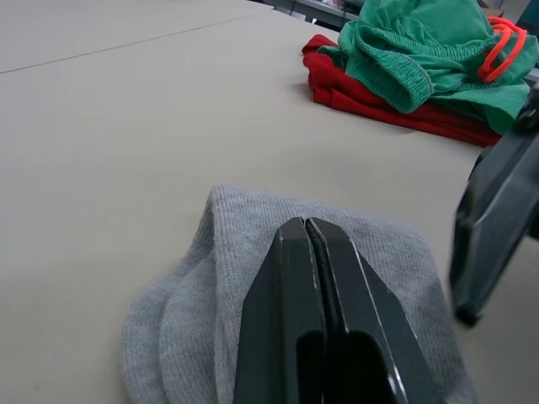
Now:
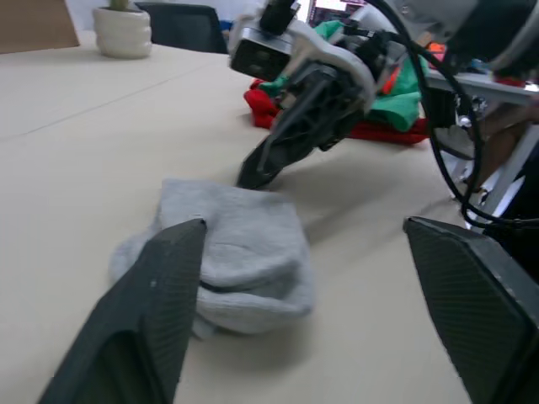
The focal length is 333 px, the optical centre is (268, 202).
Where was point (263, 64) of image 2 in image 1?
moved
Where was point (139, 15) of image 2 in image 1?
out of view
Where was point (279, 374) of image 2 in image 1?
out of view
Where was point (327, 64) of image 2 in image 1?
moved
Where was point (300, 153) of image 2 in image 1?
moved
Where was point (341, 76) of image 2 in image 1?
moved
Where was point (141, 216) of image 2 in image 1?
[172, 233]
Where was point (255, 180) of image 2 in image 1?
moved
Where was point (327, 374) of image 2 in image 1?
out of view
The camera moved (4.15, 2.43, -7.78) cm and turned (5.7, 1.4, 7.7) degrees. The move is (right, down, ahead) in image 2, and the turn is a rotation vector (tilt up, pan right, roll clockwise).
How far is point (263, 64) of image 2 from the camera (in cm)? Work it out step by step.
Match in image 1: it moved, so can't triangulate
Estimated depth ≈ 24.9 cm
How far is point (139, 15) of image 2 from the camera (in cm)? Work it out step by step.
Match in image 1: out of view, so can't triangulate
Estimated depth ≈ 60.3 cm
